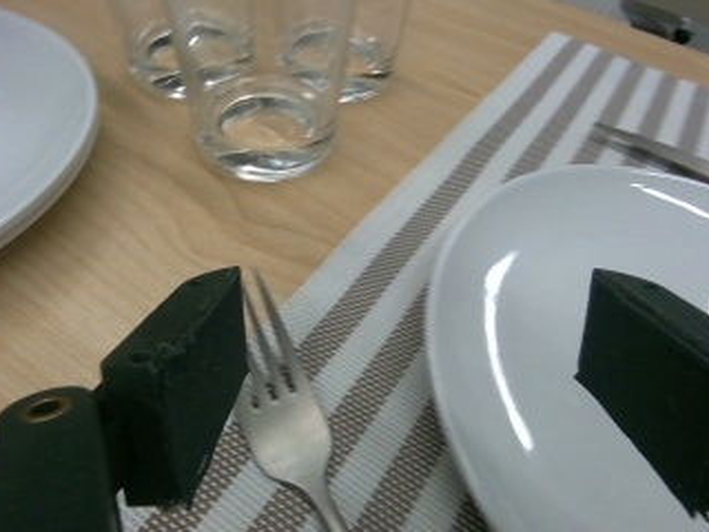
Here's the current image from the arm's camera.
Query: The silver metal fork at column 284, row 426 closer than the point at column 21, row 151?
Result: Yes
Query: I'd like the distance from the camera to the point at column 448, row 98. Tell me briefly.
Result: Roughly 27.0 cm from the viewpoint.
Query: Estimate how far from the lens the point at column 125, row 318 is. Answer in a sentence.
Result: I'd estimate 16.2 cm.
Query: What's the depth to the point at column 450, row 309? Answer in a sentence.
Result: It's about 15.9 cm away.
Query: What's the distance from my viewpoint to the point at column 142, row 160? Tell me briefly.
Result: Around 21.2 cm.
